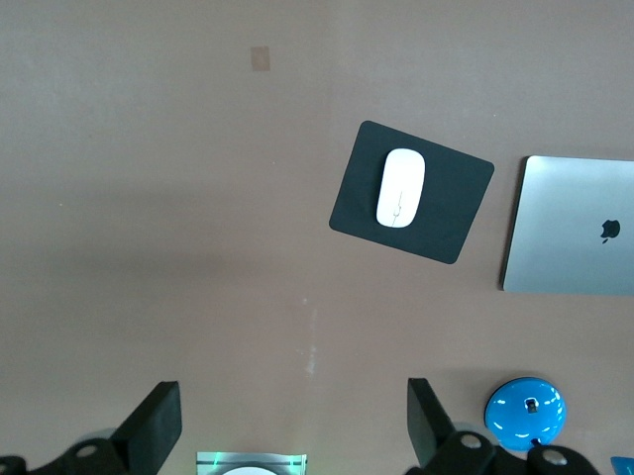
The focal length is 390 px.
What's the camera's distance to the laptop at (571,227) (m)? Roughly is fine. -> ~0.58 m.
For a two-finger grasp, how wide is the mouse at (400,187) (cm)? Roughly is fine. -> ~6 cm.
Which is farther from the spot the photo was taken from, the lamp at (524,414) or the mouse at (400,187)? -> The lamp.
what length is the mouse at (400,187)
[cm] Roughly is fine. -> ~11 cm.
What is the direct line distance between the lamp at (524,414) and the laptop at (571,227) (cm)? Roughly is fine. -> ~32 cm.
